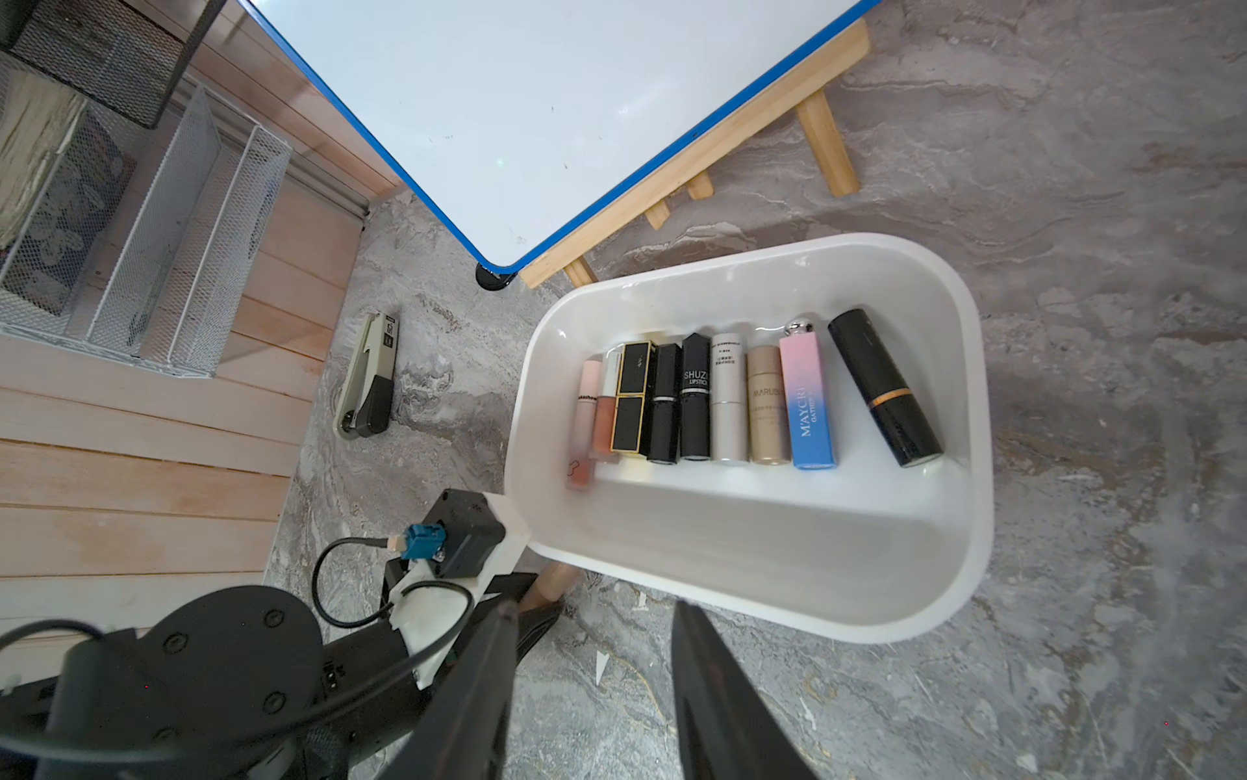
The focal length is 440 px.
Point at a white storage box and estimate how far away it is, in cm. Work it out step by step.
Location: (851, 554)
Endpoints: (510, 438), (990, 438)
Apparent size = 990 - 510 = 480 px
Physical size ≈ 24.6 cm
Depth = focal length × physical size / apparent size = 440 × 24.6 / 480 = 22.6 cm
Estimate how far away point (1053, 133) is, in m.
0.223
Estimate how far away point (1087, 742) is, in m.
0.168
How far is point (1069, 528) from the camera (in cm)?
18.4
